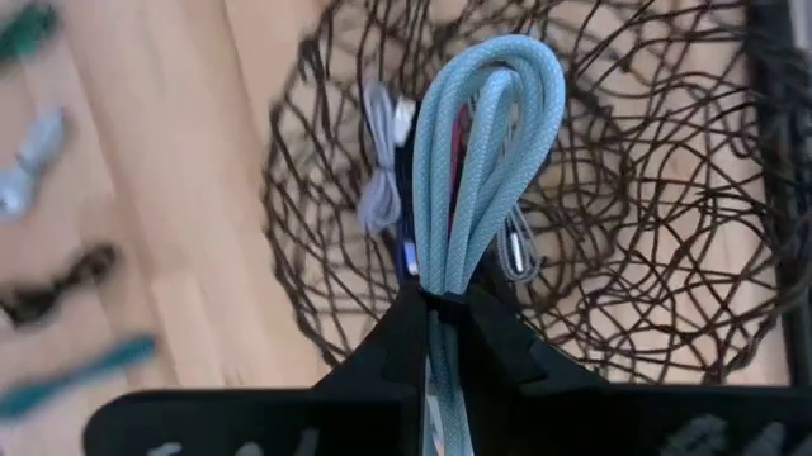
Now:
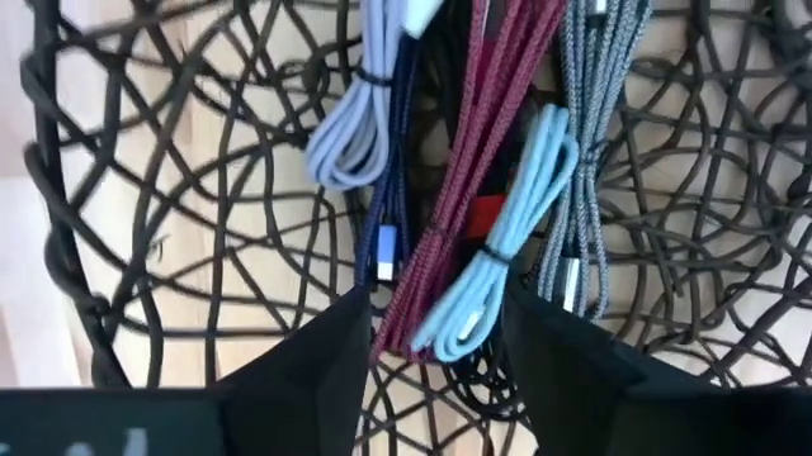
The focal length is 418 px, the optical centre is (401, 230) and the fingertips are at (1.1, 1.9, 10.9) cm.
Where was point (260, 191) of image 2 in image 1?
[338, 239]
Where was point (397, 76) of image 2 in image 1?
[396, 165]
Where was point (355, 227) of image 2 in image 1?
[390, 249]
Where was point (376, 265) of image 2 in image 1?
[407, 265]
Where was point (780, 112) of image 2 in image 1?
[599, 130]
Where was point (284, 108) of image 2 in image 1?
[342, 192]
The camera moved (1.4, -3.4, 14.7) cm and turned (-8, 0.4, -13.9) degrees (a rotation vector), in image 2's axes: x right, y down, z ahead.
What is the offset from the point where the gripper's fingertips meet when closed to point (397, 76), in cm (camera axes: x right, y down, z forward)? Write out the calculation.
Same point in image 1: (396, 165)
Lens distortion: small
Without the rotation = (396, 165) rotated by (8, -0.4, 13.9) degrees = (416, 104)
Disparity in y = 104 - 76 = 28 px
Pixels from centre = 104 - 230 = -126 px
Depth = (focal length * move down - pixels from centre * move ahead) / disparity = (418 * (-3.4) - (-126) * 14.7) / 28 = (-1421.2 - (-1852.2)) / 28 = 431 / 28 = 15.4 cm
Right of the camera = (x - centre x) * depth / focal length = (397 - 401) * 15.4 / 418 = -0.1 cm
Down from the camera = (y - centre y) * depth / focal length = (76 - 230) * 15.4 / 418 = -5.7 cm
From the fingertips = (right, down, depth) - fingertips = (-0.1, -5.7, 15.4) - (1.1, 1.9, 10.9) = (-1.2, -7.6, 4.5) cm
If I closed now, would that point be between the fingertips? no
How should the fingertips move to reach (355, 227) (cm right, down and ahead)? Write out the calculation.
Same point in image 1: (390, 249)
Lens distortion: small
Without the rotation = (390, 249) rotated by (8, -0.4, 13.9) degrees = (390, 188)
Disparity in y = 188 - 227 = -39 px
Pixels from centre = 188 - 230 = -42 px
Depth = (focal length * move down - pixels from centre * move ahead) / disparity = (418 * (-3.4) - (-42) * 14.7) / (-39) = (-1421.2 - (-617.4)) / (-39) = -803.8 / (-39) = 20.6 cm
Right of the camera = (x - centre x) * depth / focal length = (355 - 401) * 20.6 / 418 = -2.3 cm
Down from the camera = (y - centre y) * depth / focal length = (227 - 230) * 20.6 / 418 = -0.1 cm
From the fingertips = (right, down, depth) - fingertips = (-2.3, -0.1, 20.6) - (1.1, 1.9, 10.9) = (-3.4, -2.0, 9.7) cm
If I closed now, would that point be between the fingertips? no
